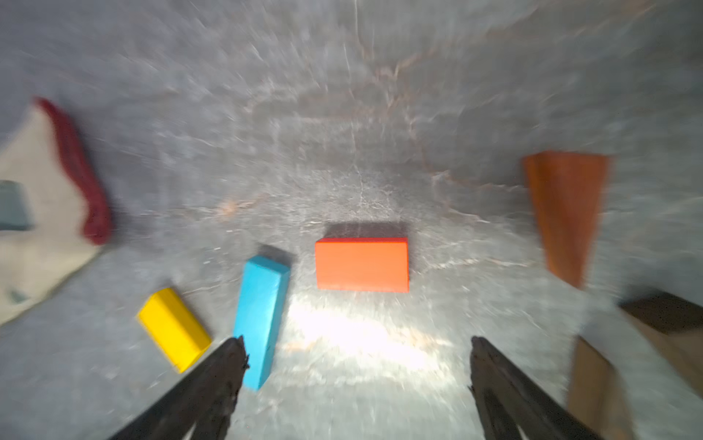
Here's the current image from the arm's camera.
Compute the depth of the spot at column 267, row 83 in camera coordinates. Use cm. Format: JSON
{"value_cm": 17.7}
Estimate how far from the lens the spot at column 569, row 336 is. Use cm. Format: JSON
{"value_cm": 14.8}
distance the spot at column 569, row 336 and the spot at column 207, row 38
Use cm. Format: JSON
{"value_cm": 30.9}
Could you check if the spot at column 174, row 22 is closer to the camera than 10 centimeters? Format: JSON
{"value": false}
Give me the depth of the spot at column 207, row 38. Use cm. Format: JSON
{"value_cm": 18.5}
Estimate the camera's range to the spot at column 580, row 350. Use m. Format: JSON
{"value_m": 0.145}
